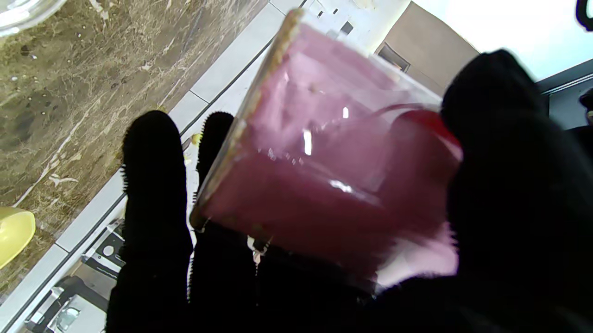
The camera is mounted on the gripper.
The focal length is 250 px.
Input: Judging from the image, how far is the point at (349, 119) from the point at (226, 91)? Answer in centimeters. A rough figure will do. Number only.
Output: 74
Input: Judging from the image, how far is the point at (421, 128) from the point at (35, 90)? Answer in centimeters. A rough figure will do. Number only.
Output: 32
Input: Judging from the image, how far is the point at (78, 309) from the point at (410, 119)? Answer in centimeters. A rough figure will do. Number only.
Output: 71
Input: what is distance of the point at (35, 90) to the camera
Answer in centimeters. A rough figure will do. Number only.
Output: 23
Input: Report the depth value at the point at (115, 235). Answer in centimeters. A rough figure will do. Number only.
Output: 57
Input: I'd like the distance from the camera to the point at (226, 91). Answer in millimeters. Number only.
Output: 756
